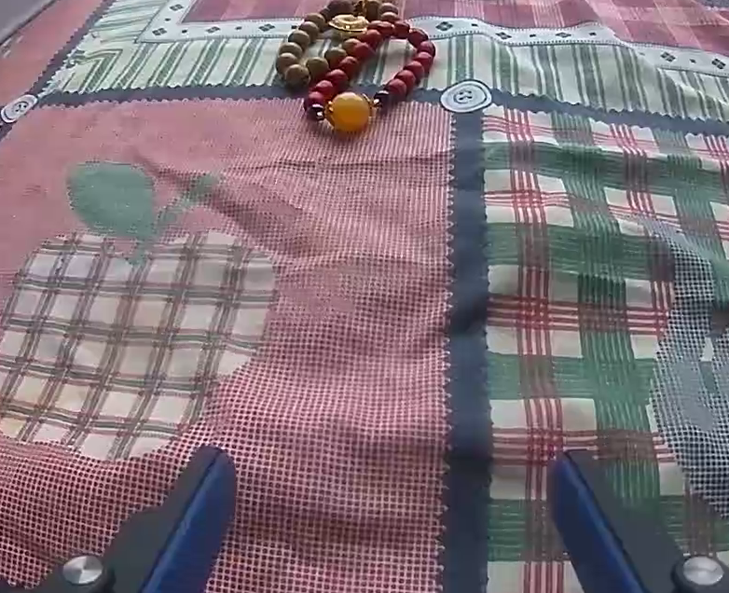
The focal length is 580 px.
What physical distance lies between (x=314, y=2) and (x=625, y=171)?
8.38 inches

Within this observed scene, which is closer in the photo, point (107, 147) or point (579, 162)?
point (579, 162)

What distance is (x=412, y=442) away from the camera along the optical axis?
0.158 metres

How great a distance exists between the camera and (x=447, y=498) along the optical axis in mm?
152

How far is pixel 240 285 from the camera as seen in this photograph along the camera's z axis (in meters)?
0.198

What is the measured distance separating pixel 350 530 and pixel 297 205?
121mm

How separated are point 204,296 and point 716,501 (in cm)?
18.3

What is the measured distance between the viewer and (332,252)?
20.1 centimetres

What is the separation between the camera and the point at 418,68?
0.855 ft

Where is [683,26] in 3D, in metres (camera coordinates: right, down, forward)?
(0.199, -0.171, 0.291)

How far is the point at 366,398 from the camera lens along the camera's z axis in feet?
0.557

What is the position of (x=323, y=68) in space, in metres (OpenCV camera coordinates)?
(-0.021, -0.111, 0.264)

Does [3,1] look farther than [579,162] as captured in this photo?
Yes

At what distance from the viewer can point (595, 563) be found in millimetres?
85

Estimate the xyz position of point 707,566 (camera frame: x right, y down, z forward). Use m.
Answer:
(0.051, 0.041, 0.068)

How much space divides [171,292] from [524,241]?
0.126 meters

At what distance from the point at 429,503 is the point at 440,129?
15.8 centimetres

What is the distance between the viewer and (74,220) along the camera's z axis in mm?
222

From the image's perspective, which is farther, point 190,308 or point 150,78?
point 150,78

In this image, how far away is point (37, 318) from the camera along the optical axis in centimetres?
19.4

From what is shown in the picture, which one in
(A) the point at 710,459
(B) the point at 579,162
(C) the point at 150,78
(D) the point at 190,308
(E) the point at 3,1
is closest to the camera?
(A) the point at 710,459

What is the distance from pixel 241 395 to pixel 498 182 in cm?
12.6

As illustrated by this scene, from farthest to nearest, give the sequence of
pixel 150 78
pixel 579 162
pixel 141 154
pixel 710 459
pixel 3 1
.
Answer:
1. pixel 3 1
2. pixel 150 78
3. pixel 141 154
4. pixel 579 162
5. pixel 710 459
